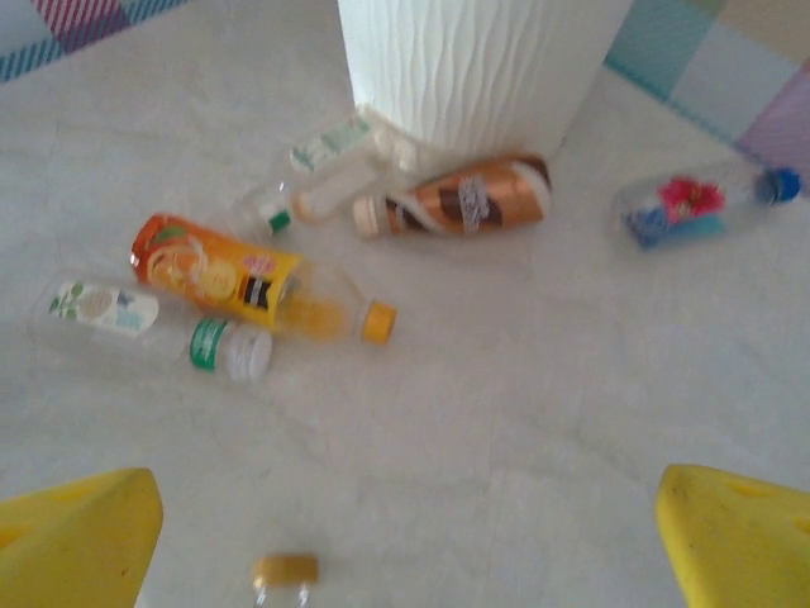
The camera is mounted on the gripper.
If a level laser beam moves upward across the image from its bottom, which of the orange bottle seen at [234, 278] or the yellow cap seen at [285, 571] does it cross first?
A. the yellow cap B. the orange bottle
A
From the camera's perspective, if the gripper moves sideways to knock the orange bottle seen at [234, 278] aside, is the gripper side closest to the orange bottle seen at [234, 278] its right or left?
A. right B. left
B
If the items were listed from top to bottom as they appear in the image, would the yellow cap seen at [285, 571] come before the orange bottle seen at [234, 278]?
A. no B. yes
A
